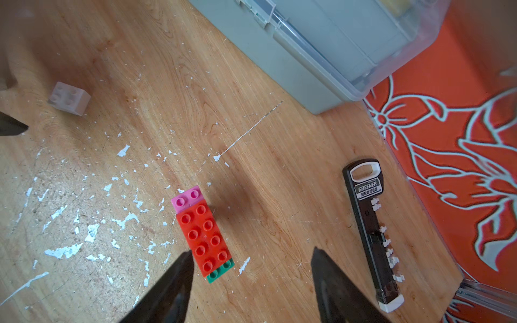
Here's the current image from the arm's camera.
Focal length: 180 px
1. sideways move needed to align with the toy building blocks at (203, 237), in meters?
Laterally, the toy building blocks at (203, 237) lies away from the gripper tips by 0.051 m to the left.
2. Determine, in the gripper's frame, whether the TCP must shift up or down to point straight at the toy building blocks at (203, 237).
For pointing at the toy building blocks at (203, 237), the required vertical shift in gripper coordinates is down.
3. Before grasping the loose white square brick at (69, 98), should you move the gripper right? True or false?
False
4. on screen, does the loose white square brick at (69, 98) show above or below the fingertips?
The loose white square brick at (69, 98) appears above the fingertips in the picture.
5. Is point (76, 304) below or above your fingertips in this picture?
Point (76, 304) appears below the fingertips in the picture.
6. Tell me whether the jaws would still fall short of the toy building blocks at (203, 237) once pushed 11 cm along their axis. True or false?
False
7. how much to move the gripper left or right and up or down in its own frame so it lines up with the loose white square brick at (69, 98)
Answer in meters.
Aligning the claw with the loose white square brick at (69, 98) in the gripper's own frame takes 0.259 m to the left and 0.043 m up.
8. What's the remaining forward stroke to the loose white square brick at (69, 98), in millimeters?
Along where the gripper points, the separation between its tips and the loose white square brick at (69, 98) is 195 mm.
